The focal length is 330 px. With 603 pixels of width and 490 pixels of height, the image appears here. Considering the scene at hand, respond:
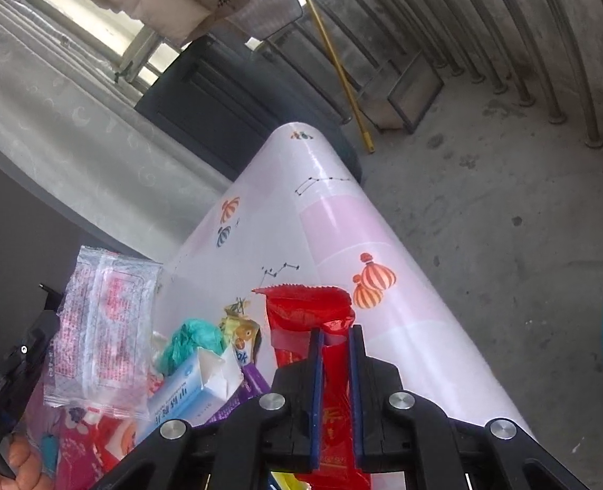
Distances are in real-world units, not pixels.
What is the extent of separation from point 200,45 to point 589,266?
114.3 cm

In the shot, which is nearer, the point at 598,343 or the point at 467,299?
the point at 598,343

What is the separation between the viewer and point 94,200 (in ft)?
2.798

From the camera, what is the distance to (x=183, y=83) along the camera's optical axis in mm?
872

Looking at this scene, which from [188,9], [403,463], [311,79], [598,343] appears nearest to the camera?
[403,463]

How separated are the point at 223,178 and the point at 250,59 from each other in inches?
16.43

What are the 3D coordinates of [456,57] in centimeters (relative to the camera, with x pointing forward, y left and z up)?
(105.7, -60.2, 78.1)

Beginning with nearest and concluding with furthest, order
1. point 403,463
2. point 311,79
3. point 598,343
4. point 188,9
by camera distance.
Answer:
point 403,463 < point 598,343 < point 188,9 < point 311,79

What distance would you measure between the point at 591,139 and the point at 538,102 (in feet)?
0.874

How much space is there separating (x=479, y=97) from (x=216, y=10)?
914 millimetres

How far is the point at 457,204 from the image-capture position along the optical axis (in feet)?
2.680

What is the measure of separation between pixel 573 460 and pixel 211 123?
49.86 inches

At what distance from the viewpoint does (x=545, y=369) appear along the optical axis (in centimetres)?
45.2

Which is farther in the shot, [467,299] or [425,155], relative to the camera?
[425,155]

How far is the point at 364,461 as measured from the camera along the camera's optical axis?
2.57 inches

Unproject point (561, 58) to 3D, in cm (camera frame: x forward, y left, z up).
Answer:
(51.4, -62.6, 48.8)

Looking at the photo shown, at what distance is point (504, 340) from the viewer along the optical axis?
1.801 ft

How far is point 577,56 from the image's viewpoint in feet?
1.355

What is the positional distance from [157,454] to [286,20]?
1415mm

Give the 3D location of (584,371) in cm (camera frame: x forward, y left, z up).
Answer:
(38.7, -50.9, -22.7)

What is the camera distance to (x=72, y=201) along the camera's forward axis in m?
0.793

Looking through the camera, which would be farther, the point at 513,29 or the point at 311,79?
the point at 311,79

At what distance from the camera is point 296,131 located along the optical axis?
0.592 meters
